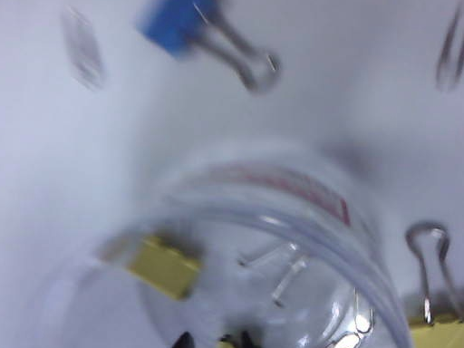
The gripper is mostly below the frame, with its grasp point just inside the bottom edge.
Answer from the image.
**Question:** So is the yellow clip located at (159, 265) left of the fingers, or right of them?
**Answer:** Left.

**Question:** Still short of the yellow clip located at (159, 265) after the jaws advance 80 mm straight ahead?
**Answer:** Nope.

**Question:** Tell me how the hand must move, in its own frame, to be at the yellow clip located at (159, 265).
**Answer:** 30 mm left, 32 mm down, 57 mm forward.

